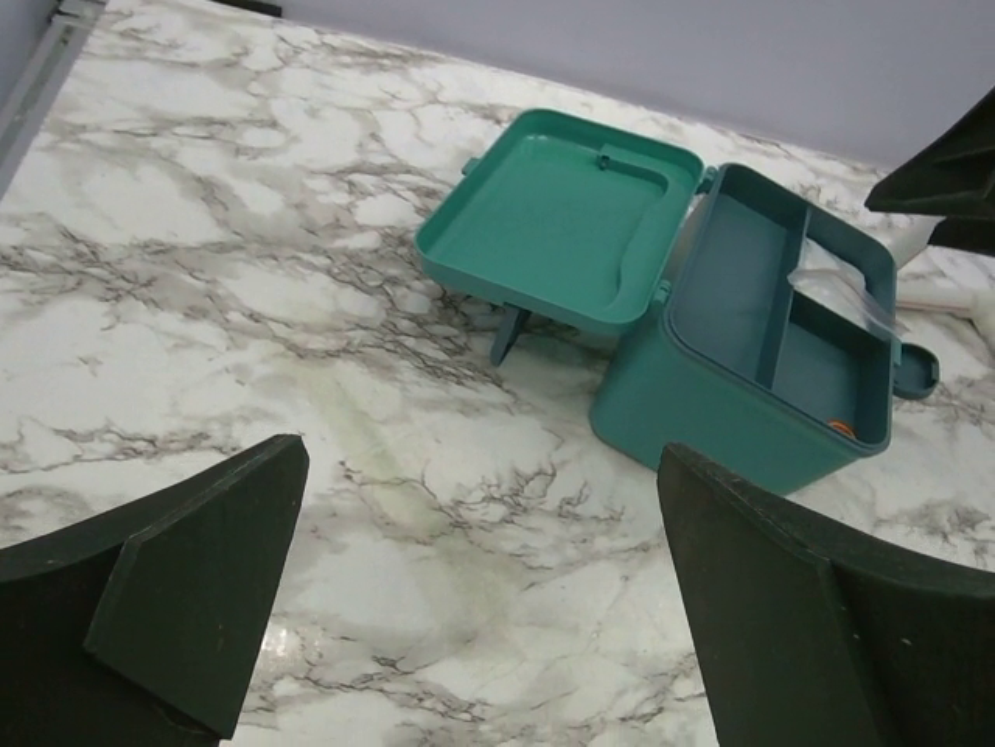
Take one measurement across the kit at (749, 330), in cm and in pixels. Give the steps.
Physical span ≈ 36.8 cm
Opposite edges: (415, 237), (936, 382)
Apparent span = √((936 - 415)² + (382 - 237)²) = 541 px
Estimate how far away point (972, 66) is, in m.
0.708
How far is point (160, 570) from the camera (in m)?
0.087
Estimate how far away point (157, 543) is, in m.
0.087
